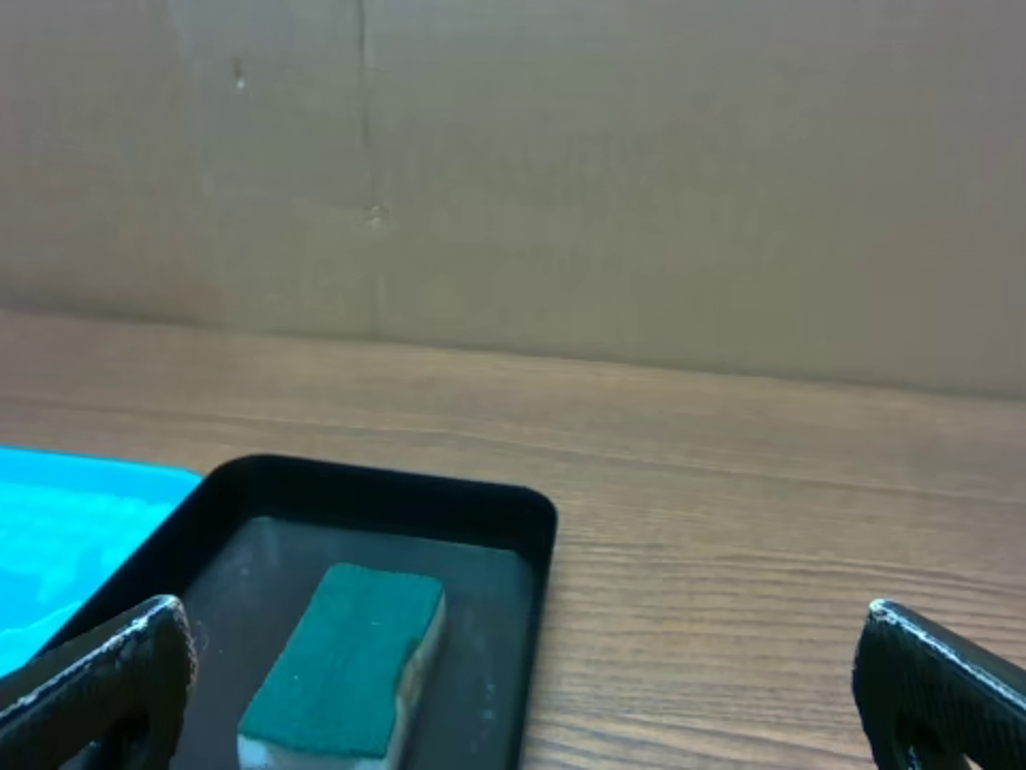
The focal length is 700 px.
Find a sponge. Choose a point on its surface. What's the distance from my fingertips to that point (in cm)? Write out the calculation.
Where the fingertips would meet: pixel (518, 637), depth ≈ 9.5 cm
Sponge: pixel (334, 706), depth ≈ 25.6 cm
Ahead = object depth - fingertip depth = 25.6 - 9.5 = 16.1 cm
Right of the fingertips ≈ -6.8 cm
Down from the fingertips ≈ 8.5 cm
Distance = √(ahead² + right² + down²) = √(16.1² + (-6.8)² + 8.5²) = 19.4 cm
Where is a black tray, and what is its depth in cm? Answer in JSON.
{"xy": [281, 516], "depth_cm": 39.4}
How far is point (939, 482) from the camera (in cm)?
48.3
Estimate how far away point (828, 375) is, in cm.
62.7
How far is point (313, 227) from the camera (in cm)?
60.3
